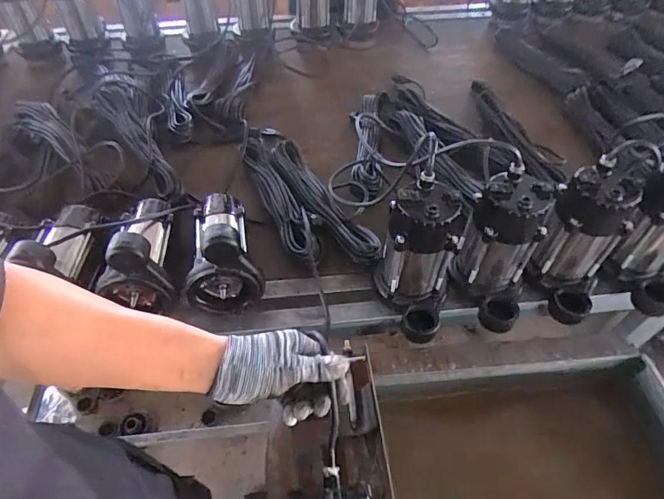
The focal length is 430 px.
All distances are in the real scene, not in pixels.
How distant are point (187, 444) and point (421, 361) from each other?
90.6 cm

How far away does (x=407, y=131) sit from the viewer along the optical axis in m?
0.986

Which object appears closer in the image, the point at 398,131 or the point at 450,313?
the point at 450,313

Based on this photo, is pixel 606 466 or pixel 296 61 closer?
pixel 606 466

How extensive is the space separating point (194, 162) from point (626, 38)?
1.106 m

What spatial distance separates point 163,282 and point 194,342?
23.3cm

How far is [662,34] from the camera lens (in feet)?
4.390

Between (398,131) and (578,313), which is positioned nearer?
(578,313)

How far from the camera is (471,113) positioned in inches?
41.54

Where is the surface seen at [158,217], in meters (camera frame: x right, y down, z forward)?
(-0.292, -0.053, 0.710)

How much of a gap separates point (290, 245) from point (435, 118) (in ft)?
1.564

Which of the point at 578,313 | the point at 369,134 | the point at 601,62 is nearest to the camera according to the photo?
the point at 578,313

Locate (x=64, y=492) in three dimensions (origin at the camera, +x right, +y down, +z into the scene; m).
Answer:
(-0.166, 0.150, 0.256)

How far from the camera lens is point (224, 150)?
93.8 centimetres

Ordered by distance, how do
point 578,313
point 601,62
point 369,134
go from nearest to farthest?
1. point 578,313
2. point 369,134
3. point 601,62

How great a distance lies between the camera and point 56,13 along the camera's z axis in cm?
109.8

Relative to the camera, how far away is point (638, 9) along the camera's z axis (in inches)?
49.72

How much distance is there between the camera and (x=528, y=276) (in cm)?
71.9

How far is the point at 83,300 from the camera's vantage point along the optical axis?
15.90 inches

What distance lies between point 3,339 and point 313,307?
0.434 meters

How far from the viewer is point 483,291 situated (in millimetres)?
705

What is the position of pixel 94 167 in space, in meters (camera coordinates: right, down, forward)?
(-0.457, -0.157, 0.812)

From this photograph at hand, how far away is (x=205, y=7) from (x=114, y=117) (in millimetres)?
419
